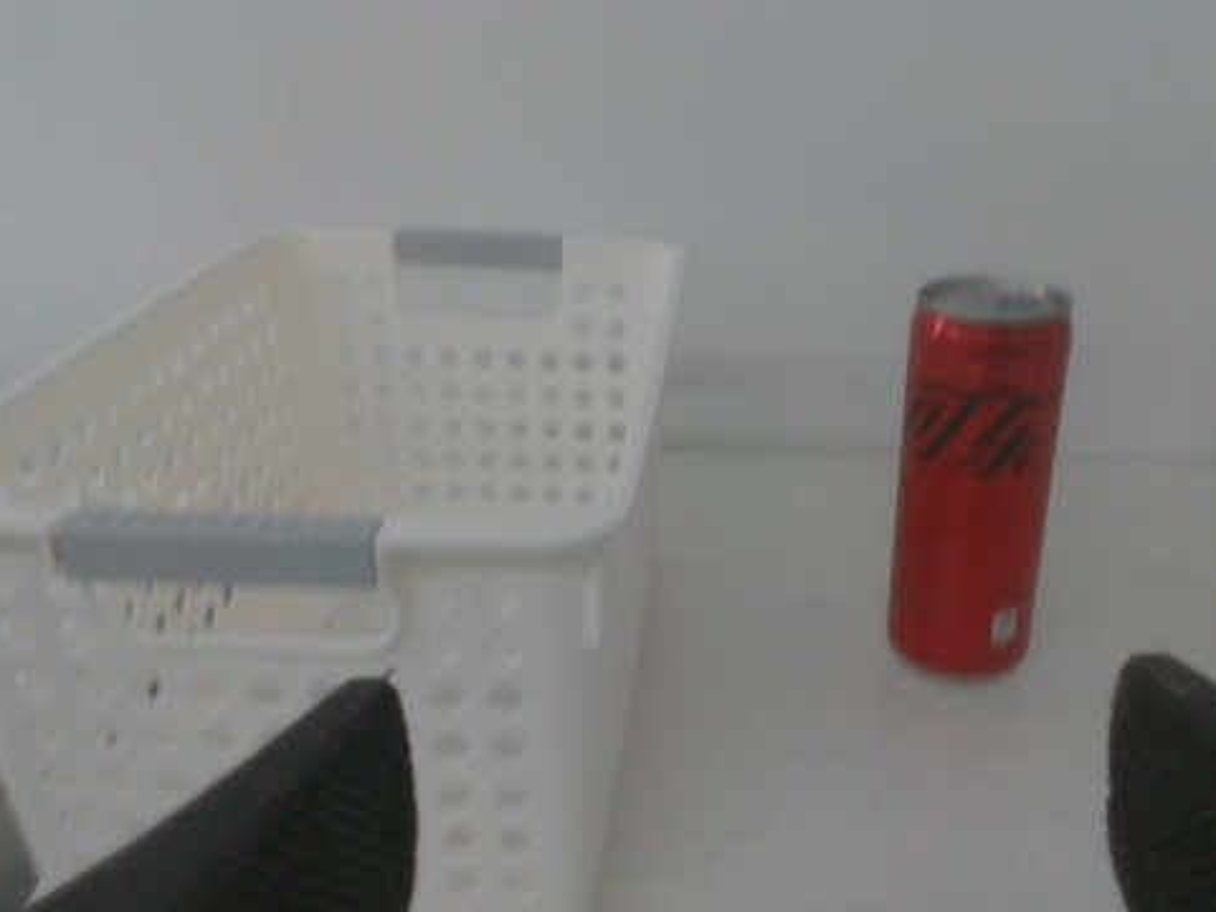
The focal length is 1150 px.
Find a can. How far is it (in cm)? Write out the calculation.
Pixel: (979, 477)
Endpoints: (899, 467), (1047, 487)
Apparent size = sqrt((1047 - 899)**2 + (487 - 467)**2) = 149 px
True size ~ 5.3 cm
Depth = focal length * true size / apparent size = 1150 * 5.3 / 149 = 40.9 cm
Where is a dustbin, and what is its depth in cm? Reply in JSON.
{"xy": [500, 482], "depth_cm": 52.2}
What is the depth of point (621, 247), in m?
0.475
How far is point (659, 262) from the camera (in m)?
0.472
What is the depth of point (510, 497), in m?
0.525
